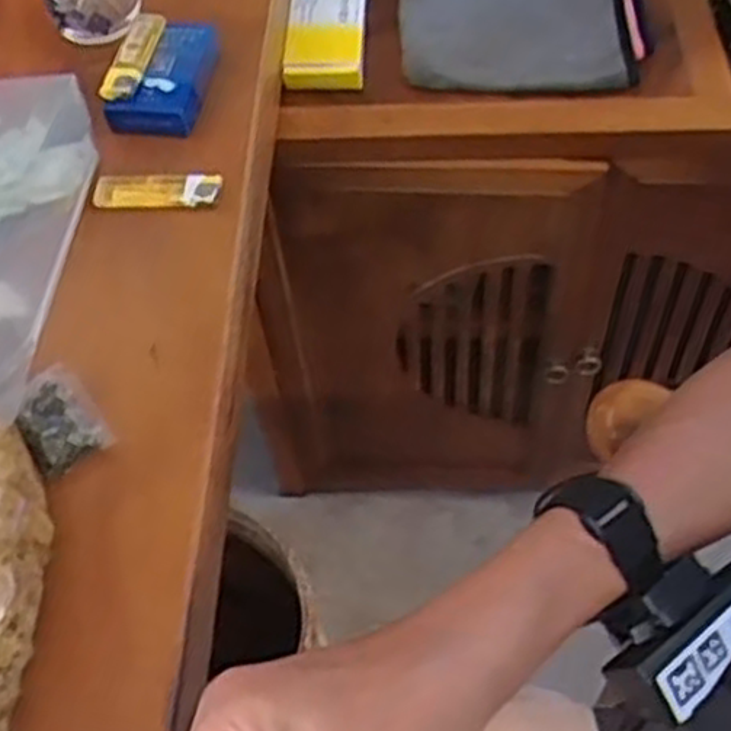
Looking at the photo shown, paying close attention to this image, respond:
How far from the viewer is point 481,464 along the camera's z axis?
1.147m

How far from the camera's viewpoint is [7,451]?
0.485 m

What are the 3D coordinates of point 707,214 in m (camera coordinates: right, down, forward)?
(0.282, -0.125, 0.829)

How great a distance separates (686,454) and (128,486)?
275 mm

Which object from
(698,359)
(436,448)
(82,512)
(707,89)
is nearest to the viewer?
(82,512)

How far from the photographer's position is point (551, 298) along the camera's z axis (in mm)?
929

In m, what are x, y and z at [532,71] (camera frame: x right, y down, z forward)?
(0.128, -0.225, 0.769)

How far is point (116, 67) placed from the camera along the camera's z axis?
649mm

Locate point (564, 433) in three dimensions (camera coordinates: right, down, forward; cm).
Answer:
(21.5, 7.3, 108.9)

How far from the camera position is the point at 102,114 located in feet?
2.123

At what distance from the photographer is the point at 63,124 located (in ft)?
2.057

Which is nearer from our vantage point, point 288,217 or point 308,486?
point 288,217

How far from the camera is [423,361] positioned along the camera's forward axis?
3.349 feet

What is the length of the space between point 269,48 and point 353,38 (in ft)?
0.218

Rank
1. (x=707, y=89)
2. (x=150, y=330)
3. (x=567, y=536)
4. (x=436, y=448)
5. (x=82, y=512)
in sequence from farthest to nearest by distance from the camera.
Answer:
(x=436, y=448)
(x=707, y=89)
(x=150, y=330)
(x=82, y=512)
(x=567, y=536)

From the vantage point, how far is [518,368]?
102.4 cm

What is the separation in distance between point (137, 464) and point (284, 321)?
1.499 feet

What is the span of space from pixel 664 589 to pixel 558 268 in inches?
21.10

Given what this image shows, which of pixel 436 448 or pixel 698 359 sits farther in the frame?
pixel 436 448

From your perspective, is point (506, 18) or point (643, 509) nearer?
point (643, 509)

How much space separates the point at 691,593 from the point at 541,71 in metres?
0.494

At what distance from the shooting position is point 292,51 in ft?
2.511

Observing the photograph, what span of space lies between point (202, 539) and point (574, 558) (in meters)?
0.209
